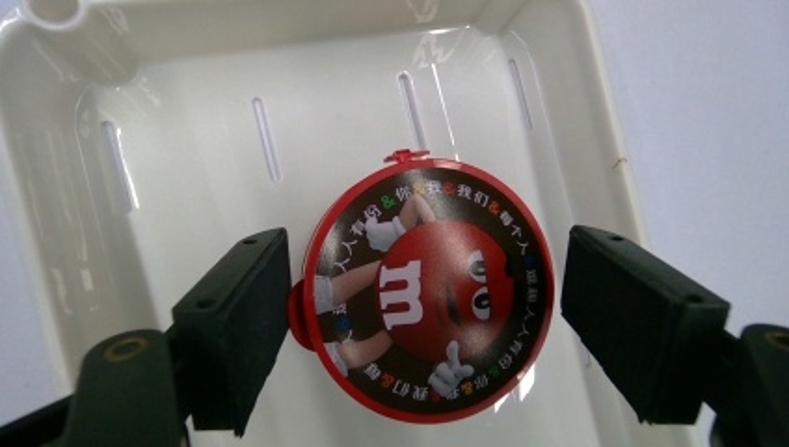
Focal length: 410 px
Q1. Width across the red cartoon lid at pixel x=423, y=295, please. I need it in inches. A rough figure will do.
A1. Approximately 2 in

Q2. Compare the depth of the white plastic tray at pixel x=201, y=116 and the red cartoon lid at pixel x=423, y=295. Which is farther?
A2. The white plastic tray

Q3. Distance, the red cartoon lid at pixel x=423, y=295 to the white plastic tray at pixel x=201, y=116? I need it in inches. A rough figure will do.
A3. Approximately 5 in

